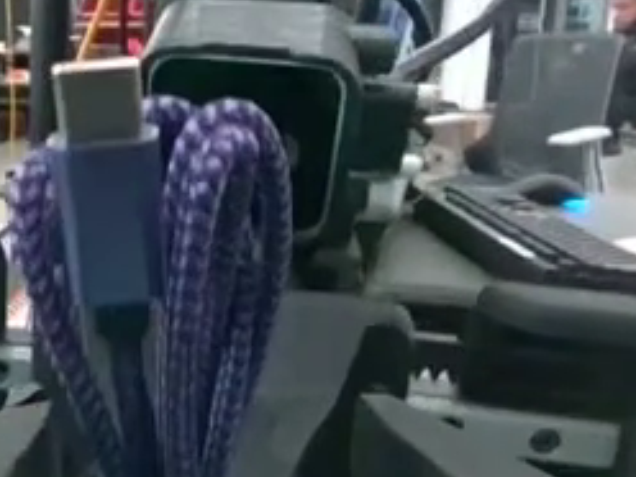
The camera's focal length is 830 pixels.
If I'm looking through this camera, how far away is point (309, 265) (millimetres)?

201mm

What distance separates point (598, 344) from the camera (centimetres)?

18.9cm

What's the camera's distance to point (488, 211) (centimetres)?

112.5cm

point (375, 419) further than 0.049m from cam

yes

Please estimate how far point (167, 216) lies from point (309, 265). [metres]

0.108m

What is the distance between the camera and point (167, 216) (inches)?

3.7in

